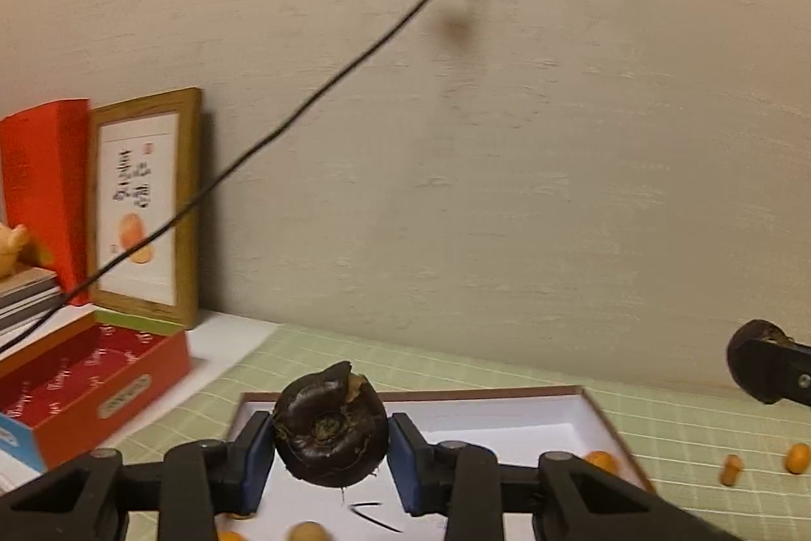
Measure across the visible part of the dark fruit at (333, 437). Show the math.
Actual size ≈ 3.7 cm
Edges: (310, 373), (351, 485)
Size in the image = √((351 − 310)² + (485 − 373)²) = 119 px
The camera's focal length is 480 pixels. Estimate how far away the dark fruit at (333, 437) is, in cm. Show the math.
Distance from the camera = focal length × actual size / size in the image = 480 × 3.7 / 119 = 14.9 cm
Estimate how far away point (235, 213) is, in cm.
67.7
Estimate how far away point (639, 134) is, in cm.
42.0
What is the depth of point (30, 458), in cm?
36.2
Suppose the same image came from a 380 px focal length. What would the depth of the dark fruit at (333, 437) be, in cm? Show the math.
Distance from the camera = focal length × actual size / size in the image = 380 × 3.7 / 119 = 11.8 cm
